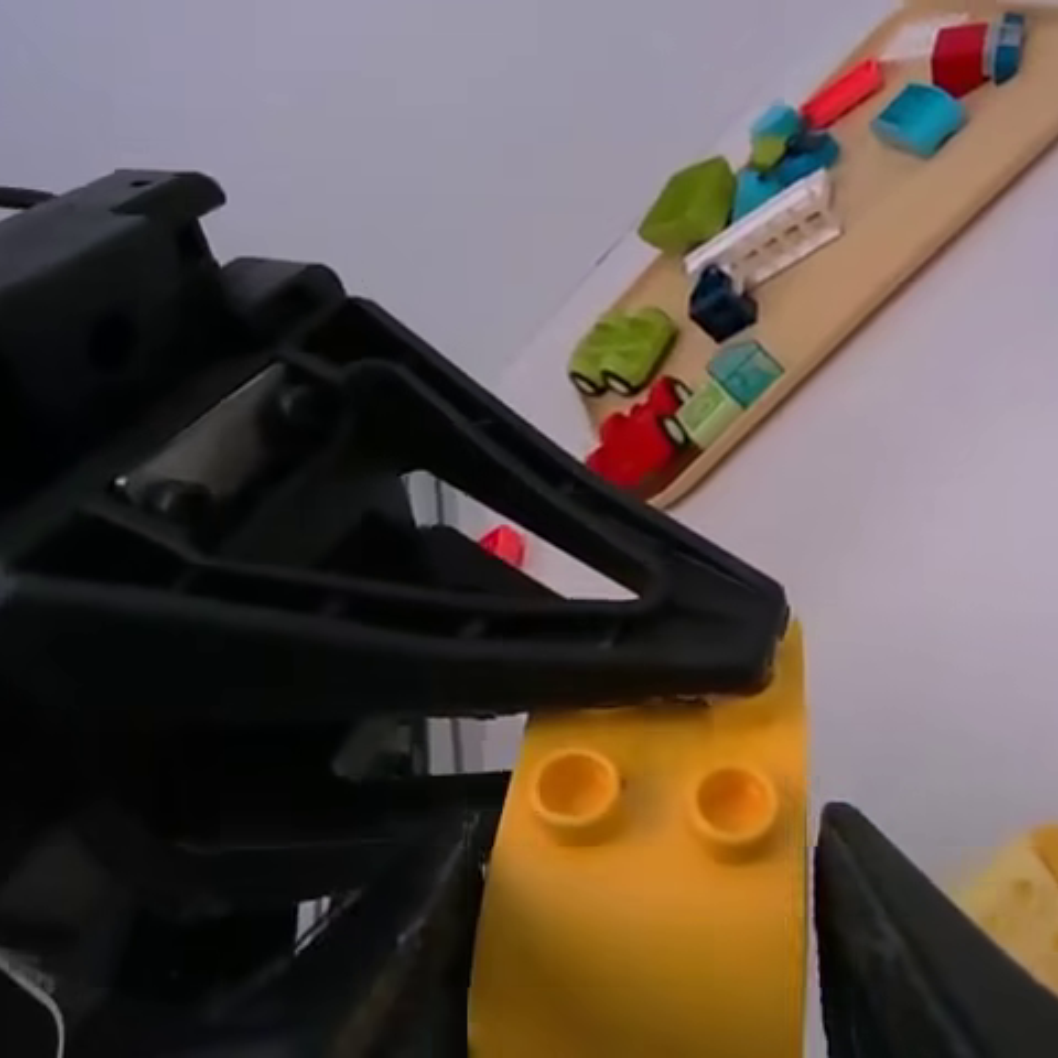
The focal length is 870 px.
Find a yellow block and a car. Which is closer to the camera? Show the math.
Yellow block: pixel (640, 935), depth ≈ 8.2 cm
Car: pixel (616, 358), depth ≈ 62.2 cm
Compare the depths: 8.2 < 62.2
Closer to the camera: yellow block
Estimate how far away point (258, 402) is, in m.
0.111
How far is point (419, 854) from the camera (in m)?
0.080
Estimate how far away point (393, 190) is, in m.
0.739
